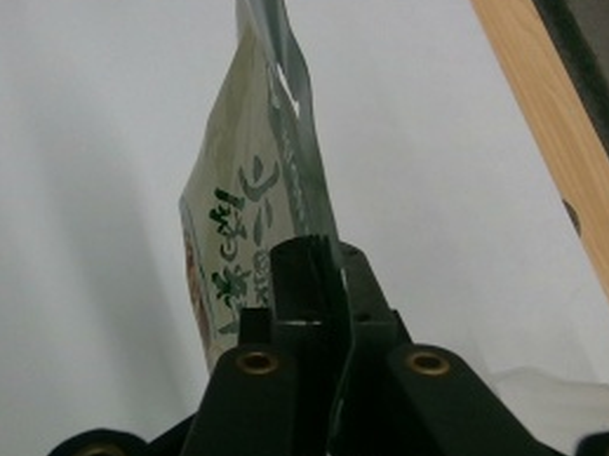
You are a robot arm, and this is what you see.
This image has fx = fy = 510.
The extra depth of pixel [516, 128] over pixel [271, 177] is 31.3 centimeters.
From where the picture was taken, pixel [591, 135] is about 47.1 centimeters away.
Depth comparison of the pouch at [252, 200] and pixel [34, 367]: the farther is pixel [34, 367].
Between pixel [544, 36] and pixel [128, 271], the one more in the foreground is pixel [128, 271].
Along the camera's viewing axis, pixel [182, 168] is 32.9 centimeters out.
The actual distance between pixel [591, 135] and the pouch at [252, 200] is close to 44.4 centimeters.
